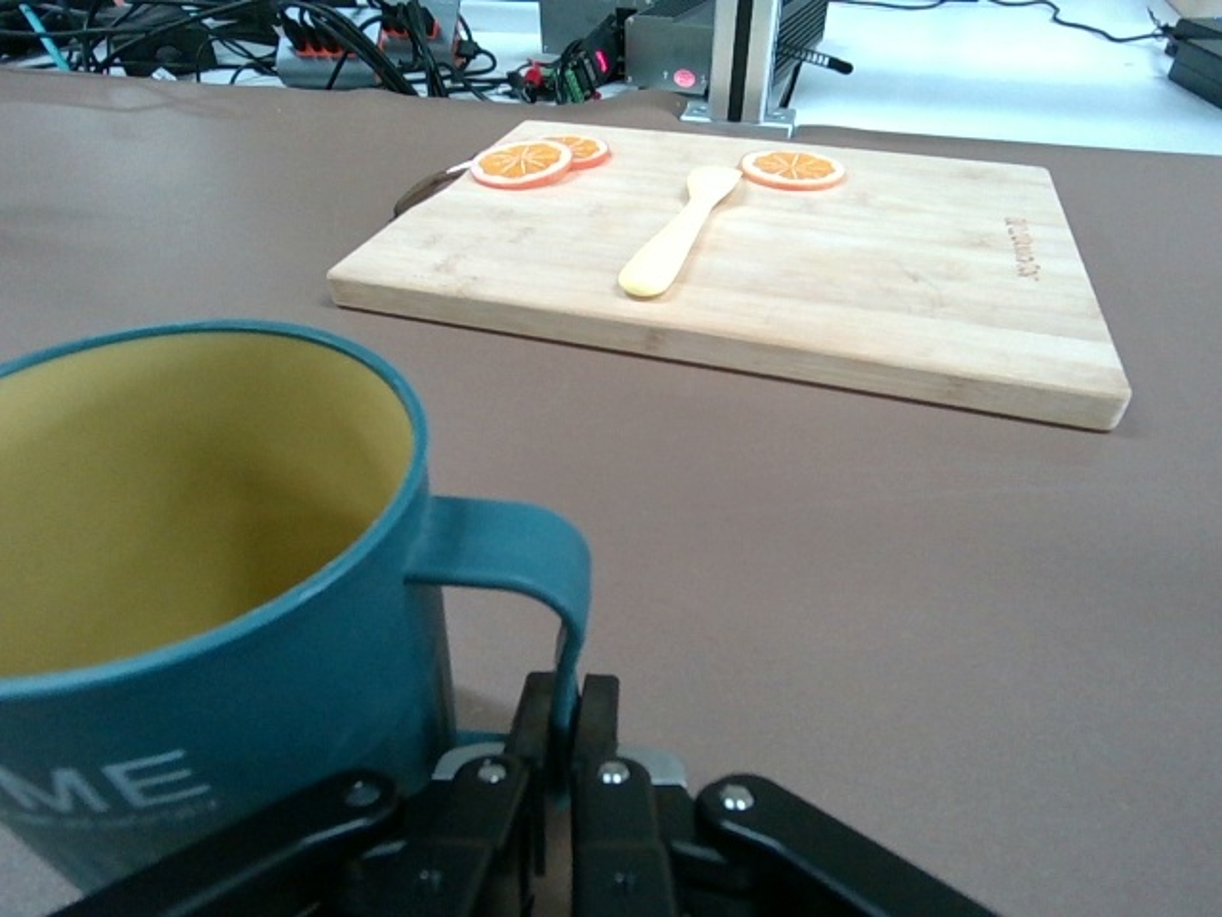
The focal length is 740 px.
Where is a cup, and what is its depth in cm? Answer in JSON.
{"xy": [231, 549], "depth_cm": 15.4}
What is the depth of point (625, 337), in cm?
30.6
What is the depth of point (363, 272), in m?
0.333
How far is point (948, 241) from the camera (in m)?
0.355
